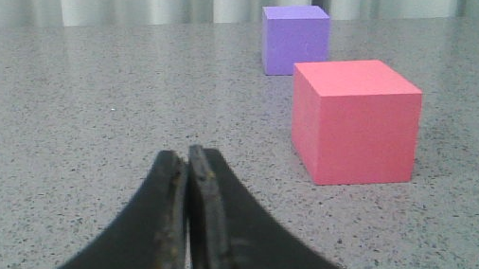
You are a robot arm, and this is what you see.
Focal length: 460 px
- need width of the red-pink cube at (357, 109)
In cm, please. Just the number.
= 8.0
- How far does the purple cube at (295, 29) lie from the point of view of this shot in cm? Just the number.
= 46.0
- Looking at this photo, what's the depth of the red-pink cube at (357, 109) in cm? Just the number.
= 27.2
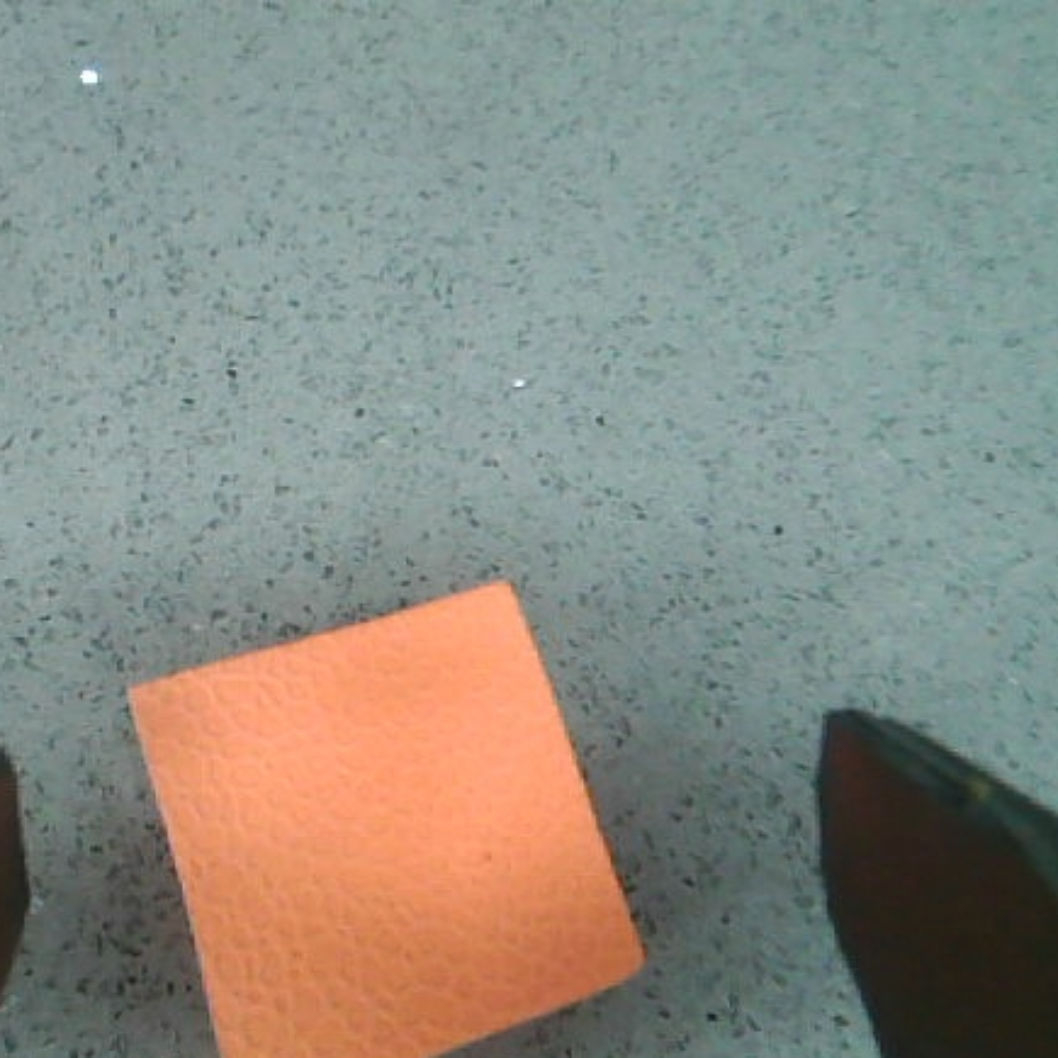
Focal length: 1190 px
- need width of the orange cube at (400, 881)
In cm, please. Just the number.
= 5.8
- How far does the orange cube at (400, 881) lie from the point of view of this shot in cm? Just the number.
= 16.6
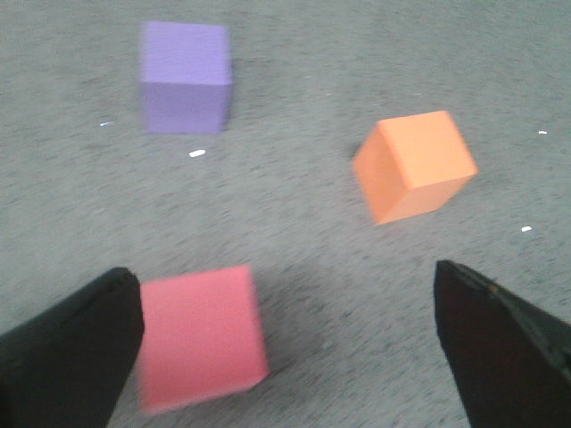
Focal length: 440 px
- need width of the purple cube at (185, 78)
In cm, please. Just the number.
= 6.3
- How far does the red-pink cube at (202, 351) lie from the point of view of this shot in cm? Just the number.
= 22.6
